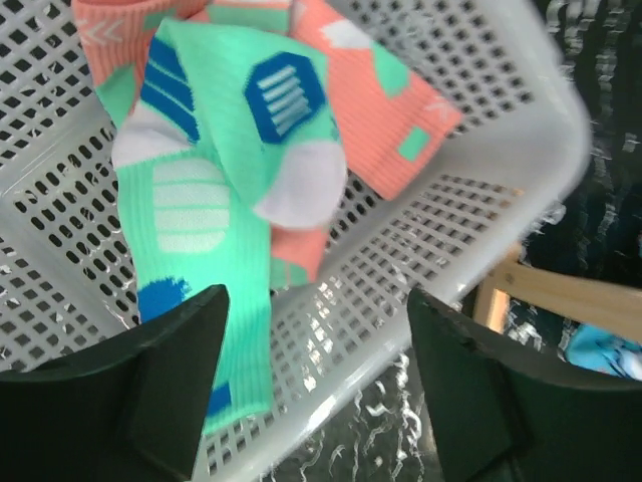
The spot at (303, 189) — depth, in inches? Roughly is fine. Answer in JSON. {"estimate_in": 9}
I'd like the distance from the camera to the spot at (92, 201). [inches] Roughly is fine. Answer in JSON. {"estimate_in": 11}
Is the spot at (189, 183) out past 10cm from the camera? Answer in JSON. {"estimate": true}
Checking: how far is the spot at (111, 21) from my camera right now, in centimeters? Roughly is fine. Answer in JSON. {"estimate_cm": 21}
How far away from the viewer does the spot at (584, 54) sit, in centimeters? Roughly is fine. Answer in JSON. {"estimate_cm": 33}
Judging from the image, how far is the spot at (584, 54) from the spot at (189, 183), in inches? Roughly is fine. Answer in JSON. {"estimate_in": 13}
